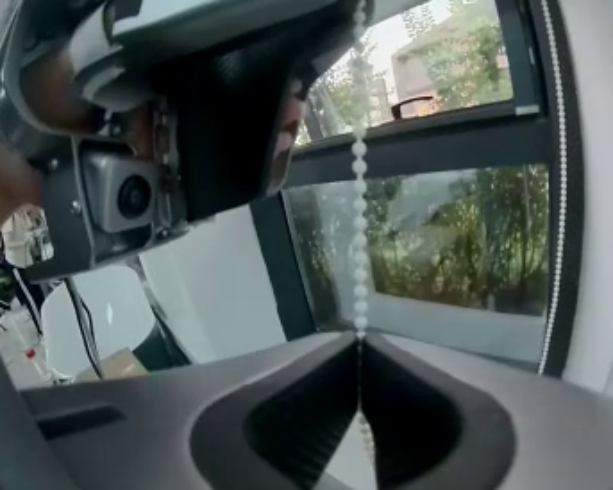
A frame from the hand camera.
Looking at this photo, what's the depth of the spot at pixel (596,202)? -> around 20.4cm
Looking at this photo, what's the depth of the spot at pixel (492,351)? -> around 63.3cm
Looking at this photo, what's the depth of the spot at pixel (124,115)? -> around 12.4cm
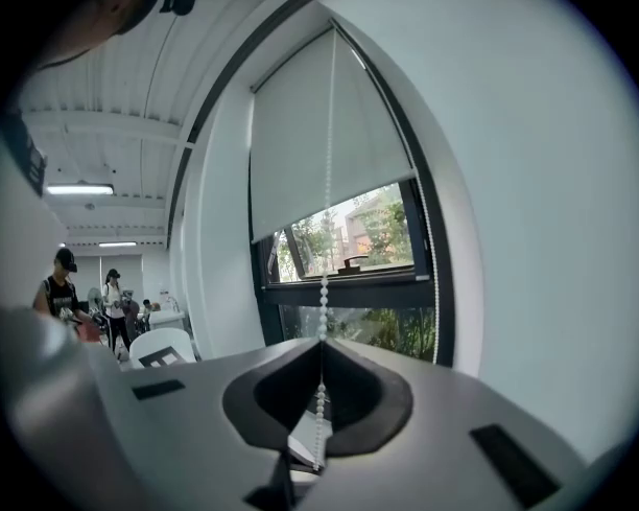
Looking at this photo, what's the depth of the spot at pixel (242,305)? -> around 68.5cm
Looking at this photo, what's the depth of the spot at pixel (384,135)? -> around 35.5cm
Looking at this photo, what's the depth of the spot at pixel (296,236)? -> around 90.9cm
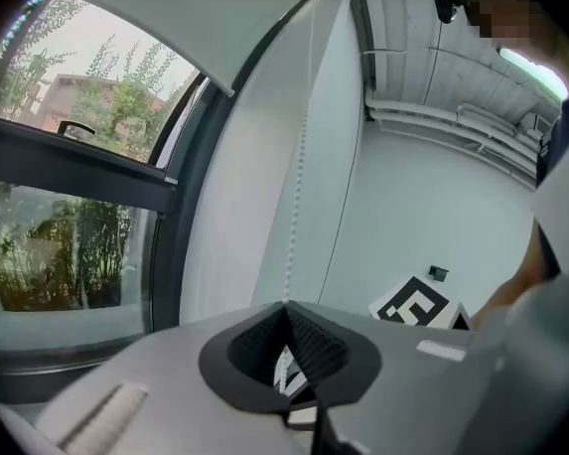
Looking at this photo, what's the depth of the spot at pixel (397,258)? -> around 133.8cm
Looking at this photo, what's the depth of the spot at pixel (371,265)? -> around 142.5cm
Looking at this photo, what's the depth of the spot at pixel (377,171)? -> around 151.7cm
